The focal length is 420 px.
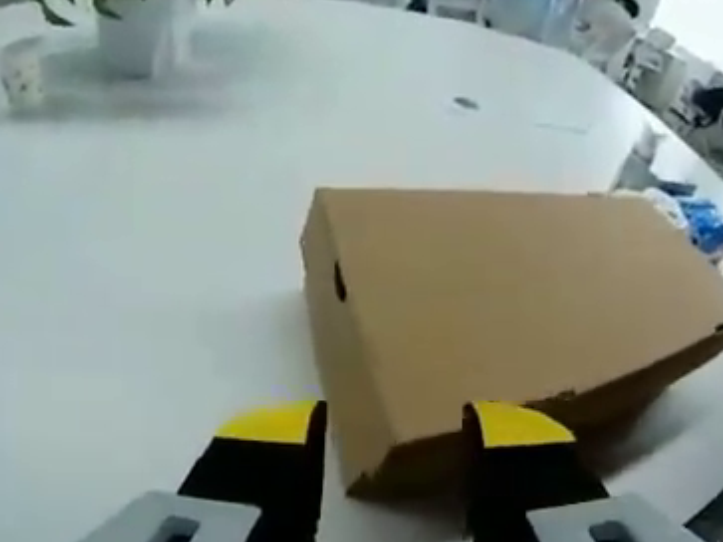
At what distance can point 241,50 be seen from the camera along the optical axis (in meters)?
0.581

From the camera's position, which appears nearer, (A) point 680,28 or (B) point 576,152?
(B) point 576,152

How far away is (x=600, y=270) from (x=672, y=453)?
0.609 feet

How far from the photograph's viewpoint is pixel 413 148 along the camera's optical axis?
1.536 feet

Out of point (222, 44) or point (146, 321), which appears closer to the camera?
point (146, 321)

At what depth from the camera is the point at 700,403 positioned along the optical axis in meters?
0.286

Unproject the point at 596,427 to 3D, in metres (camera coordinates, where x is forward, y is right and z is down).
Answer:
(0.262, 0.169, 0.120)

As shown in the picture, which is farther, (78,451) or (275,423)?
(78,451)

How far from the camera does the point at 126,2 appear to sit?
37.6 cm

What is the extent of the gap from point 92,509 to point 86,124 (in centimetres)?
39.9

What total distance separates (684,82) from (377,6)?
4.444m

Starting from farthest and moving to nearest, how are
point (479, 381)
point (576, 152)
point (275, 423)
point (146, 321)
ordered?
point (576, 152) → point (146, 321) → point (479, 381) → point (275, 423)

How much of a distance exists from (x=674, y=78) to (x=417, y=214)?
499.7 cm

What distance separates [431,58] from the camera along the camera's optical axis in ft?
2.347

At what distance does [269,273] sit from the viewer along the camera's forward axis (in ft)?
1.009

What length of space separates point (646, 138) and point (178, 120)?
0.557 meters

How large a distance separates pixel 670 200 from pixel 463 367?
40.7cm

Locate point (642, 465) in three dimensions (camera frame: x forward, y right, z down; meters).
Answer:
(0.242, 0.206, 0.153)

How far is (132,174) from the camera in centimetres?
34.9

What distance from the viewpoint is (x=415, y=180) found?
42.5 cm

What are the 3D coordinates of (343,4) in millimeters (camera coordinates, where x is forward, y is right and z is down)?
(897, -52, -651)

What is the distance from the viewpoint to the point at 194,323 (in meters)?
0.266

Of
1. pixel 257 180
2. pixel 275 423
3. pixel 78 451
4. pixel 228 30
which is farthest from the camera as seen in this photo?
pixel 228 30
